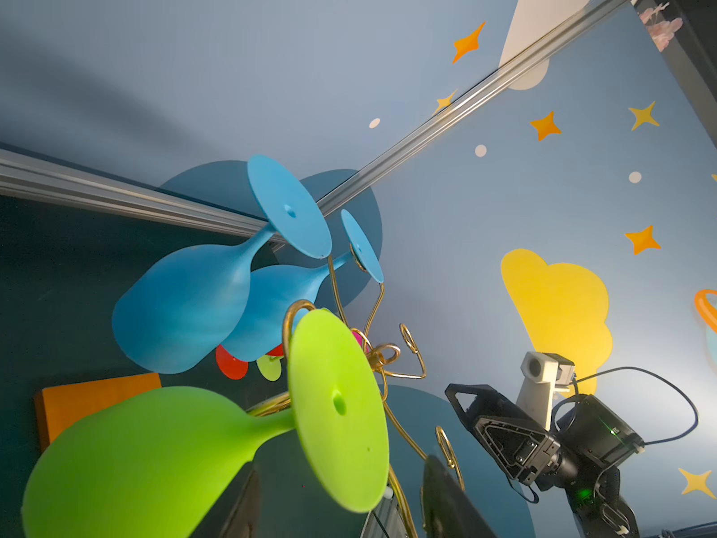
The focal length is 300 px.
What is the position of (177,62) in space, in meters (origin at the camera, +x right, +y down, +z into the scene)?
(-0.192, -0.203, 0.325)

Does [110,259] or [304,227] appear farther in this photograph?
[110,259]

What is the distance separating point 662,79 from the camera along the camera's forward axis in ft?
2.15

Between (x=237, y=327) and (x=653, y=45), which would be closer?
(x=237, y=327)

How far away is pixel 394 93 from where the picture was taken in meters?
0.57

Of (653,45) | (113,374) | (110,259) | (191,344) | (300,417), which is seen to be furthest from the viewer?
(653,45)

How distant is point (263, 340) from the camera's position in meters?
0.28

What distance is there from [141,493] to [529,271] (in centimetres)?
78.8

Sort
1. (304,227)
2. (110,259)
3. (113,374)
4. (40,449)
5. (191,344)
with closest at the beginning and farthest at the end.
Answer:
(304,227) → (191,344) → (40,449) → (113,374) → (110,259)

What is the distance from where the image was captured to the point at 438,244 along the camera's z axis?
2.564 feet

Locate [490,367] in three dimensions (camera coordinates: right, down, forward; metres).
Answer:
(0.326, 0.233, 0.757)

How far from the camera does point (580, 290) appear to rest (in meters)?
0.70

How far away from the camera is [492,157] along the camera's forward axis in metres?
0.74

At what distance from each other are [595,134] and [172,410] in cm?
86.6

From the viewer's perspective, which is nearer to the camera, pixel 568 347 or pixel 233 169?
pixel 233 169

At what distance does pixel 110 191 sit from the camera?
0.38 m

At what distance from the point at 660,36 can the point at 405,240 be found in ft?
2.19

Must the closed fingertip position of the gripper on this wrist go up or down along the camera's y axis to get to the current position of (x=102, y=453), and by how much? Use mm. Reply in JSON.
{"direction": "down", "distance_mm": 20}

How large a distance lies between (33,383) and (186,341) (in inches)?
8.37

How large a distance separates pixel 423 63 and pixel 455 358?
607 millimetres

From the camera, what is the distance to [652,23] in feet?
2.26

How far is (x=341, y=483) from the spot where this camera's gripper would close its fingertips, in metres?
0.008

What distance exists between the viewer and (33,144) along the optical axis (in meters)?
0.32

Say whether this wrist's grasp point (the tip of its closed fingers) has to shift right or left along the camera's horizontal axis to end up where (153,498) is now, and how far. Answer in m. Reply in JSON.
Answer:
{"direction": "left", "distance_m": 0.080}

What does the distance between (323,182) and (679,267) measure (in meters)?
0.78

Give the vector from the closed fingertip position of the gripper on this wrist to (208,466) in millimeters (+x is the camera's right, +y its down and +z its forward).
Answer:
(-60, 23, 31)

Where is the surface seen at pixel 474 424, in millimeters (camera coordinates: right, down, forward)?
(137, 173, 352)
